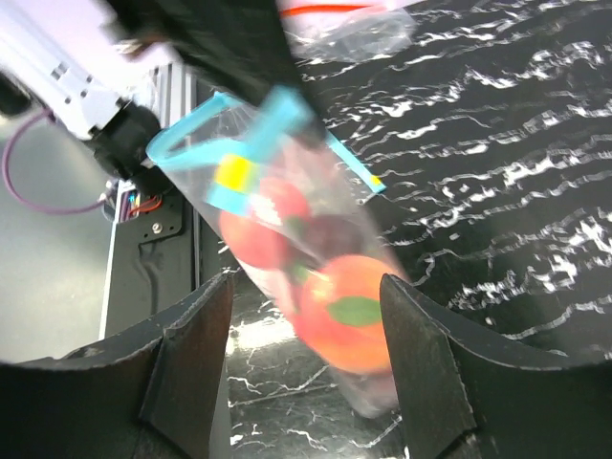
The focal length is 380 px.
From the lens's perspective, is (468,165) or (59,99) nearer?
(59,99)

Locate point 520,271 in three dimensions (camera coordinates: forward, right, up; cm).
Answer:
(40.1, 22.7, -4.0)

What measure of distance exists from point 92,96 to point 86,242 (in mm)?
235

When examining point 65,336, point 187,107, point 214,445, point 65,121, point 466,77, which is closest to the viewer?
point 214,445

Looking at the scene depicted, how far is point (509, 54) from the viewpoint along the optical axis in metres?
0.551

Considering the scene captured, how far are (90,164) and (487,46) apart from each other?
0.680 m

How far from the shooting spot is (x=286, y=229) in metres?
0.172

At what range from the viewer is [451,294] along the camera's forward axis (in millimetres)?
406

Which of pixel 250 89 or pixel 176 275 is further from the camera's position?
pixel 176 275

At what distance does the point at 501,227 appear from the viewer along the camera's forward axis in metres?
0.428

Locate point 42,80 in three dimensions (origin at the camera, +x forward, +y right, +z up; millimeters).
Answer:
(390, -282, 161)

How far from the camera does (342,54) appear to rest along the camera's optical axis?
2.074 feet

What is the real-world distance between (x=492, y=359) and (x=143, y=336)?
73 mm

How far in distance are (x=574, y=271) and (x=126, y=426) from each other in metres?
0.448

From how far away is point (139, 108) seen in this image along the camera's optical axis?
1.555ft

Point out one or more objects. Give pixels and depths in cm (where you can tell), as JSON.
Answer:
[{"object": "zipper", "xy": [260, 129], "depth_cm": 15.7}, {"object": "peach fruit", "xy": [351, 310]}, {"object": "bag", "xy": [288, 240], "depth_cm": 17.3}]

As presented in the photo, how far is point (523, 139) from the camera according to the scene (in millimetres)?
478

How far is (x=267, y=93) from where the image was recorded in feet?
0.502
